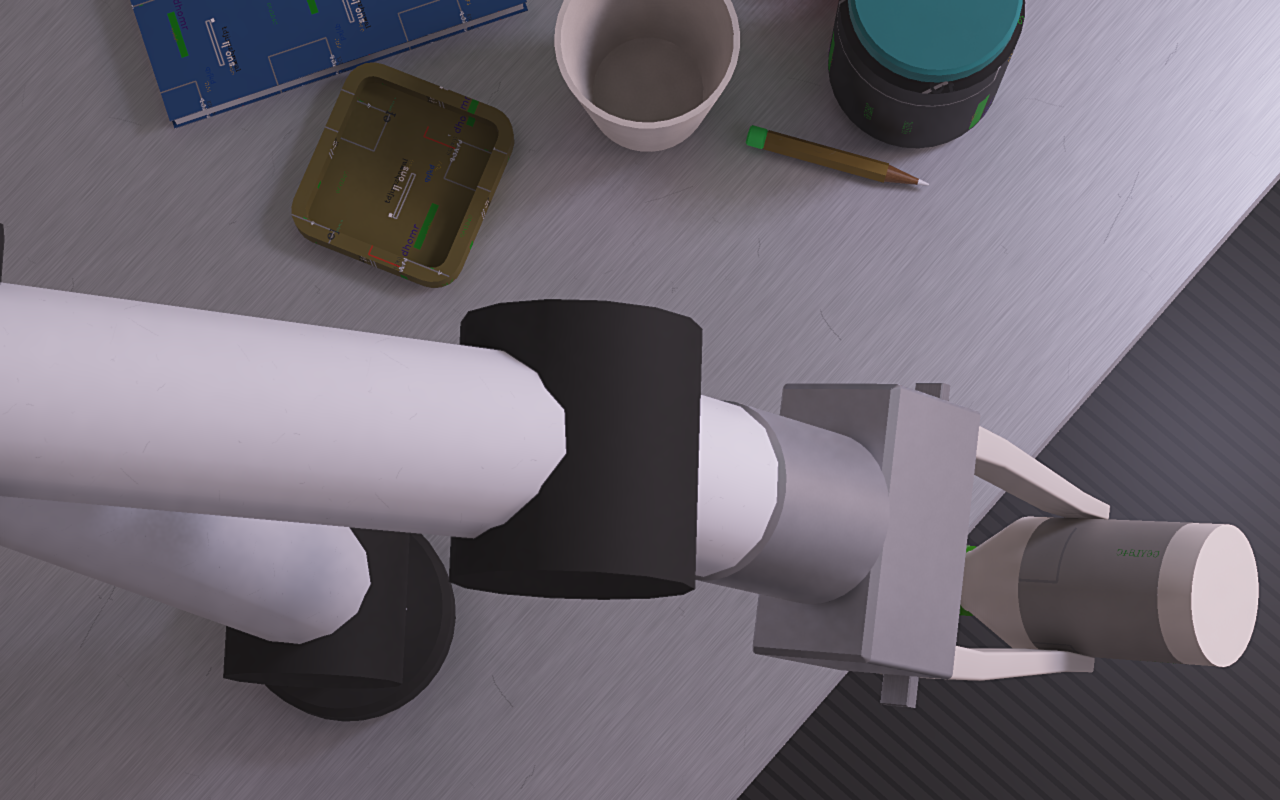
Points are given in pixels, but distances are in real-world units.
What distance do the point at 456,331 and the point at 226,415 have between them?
0.593 meters

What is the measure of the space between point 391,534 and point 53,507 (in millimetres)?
364

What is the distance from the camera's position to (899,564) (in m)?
0.992

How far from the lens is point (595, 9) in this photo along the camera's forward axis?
1351 millimetres

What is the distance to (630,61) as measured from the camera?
4.592 ft

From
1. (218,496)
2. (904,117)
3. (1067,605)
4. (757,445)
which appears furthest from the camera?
(904,117)

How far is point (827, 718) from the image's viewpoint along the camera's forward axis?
78.03 inches

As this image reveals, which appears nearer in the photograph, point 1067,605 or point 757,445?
point 757,445

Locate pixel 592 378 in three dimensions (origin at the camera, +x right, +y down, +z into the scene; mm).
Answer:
(-15, -7, 860)

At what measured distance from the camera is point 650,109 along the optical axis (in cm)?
139.5

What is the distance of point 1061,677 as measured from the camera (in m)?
1.986

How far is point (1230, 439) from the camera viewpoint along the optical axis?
2.017 m

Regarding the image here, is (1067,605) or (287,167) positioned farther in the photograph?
(287,167)

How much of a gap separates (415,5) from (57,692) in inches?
15.22

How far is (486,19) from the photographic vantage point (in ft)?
4.609

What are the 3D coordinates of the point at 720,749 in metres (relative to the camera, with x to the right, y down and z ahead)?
(0.039, 0.170, 1.339)

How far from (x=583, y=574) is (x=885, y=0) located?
1.666 ft

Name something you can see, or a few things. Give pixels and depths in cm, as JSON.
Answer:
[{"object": "cup", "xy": [647, 64], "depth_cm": 139.9}, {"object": "bottle", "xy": [1116, 589], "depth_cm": 110.0}]
